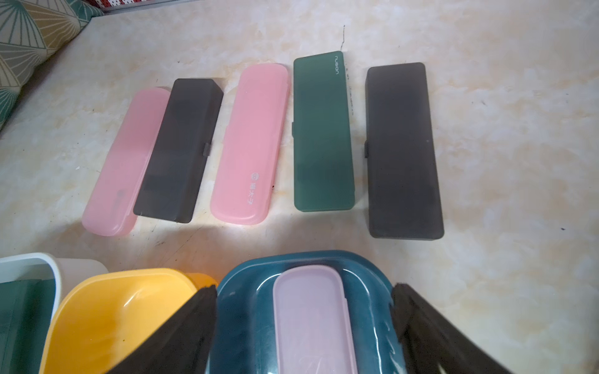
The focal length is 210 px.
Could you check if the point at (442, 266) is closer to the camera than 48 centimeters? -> Yes.
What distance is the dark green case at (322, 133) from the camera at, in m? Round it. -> That's 0.27 meters.
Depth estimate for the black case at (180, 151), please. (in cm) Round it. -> 30 centimeters or so.
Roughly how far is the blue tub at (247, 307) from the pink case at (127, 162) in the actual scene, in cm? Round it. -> Roughly 28 centimeters.
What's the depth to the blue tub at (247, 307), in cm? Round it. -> That's 23 centimeters.
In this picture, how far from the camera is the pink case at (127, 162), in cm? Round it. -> Close to 32 centimeters.
